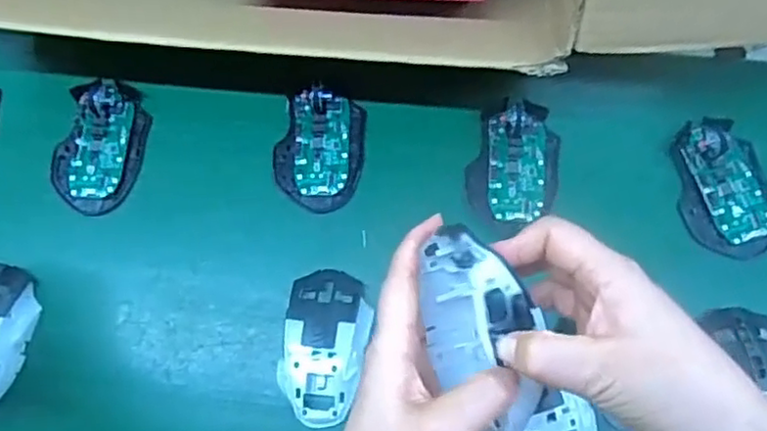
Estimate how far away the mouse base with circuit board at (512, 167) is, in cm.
54.8
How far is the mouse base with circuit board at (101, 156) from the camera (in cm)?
56.4
